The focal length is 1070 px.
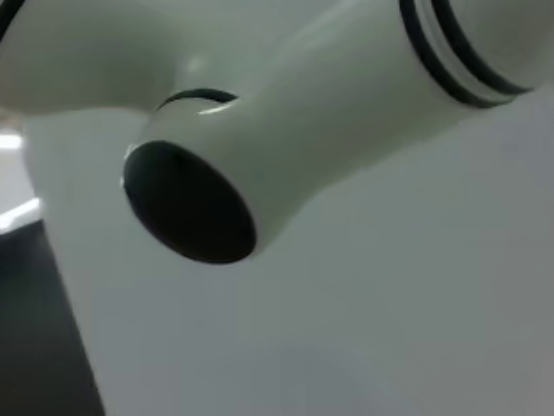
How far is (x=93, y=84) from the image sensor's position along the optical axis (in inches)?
16.75

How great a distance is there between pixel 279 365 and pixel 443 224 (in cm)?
14.8

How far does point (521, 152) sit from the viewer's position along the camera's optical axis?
716 millimetres

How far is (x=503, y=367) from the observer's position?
28.64 inches

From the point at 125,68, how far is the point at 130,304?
356 millimetres

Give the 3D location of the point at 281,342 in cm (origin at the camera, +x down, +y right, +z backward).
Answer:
(9.2, 0.3, -74.1)

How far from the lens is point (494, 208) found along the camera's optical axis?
721 mm

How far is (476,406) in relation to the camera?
730 mm

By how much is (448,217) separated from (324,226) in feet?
0.274

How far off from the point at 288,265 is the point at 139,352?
123 millimetres

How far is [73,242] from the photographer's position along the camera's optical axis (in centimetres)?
75.2

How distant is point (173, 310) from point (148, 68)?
0.358 metres

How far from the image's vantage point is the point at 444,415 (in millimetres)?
733

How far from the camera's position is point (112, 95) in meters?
0.429

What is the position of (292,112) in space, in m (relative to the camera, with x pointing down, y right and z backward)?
(-0.033, 0.005, -0.370)

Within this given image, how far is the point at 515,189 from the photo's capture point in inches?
28.27

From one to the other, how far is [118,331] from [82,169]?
116 millimetres

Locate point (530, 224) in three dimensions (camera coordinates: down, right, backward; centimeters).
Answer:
(1.1, 16.8, -72.0)
